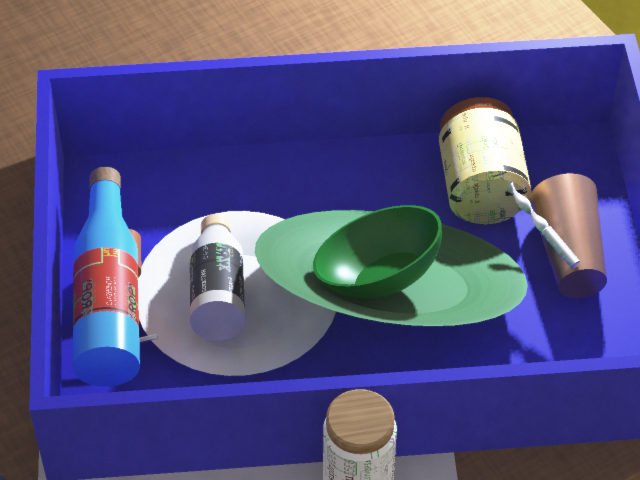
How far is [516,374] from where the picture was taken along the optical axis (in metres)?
1.50

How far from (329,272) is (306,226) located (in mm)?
103

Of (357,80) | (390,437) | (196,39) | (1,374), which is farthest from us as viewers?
(196,39)

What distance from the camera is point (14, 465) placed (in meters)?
1.58

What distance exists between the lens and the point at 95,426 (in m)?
1.51

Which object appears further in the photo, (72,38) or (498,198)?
(72,38)

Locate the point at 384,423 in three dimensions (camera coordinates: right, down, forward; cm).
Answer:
(5.4, 15.4, 145.6)

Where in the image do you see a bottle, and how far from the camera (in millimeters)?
(216, 281), 1618 millimeters

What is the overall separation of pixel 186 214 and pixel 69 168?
13.8cm

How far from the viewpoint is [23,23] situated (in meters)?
1.94

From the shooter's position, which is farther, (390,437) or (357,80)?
(357,80)

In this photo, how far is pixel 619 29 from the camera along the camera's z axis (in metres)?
2.82

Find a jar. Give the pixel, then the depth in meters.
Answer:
(482, 160), 1.698 meters

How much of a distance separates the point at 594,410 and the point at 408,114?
1.335 ft

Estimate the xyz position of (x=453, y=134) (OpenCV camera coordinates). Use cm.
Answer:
(13.3, -10.5, 173.6)

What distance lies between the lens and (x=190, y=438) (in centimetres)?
153.5

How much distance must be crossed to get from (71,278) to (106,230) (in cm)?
11.1

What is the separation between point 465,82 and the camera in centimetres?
177.2

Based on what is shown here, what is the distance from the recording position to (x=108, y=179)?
168.4 centimetres
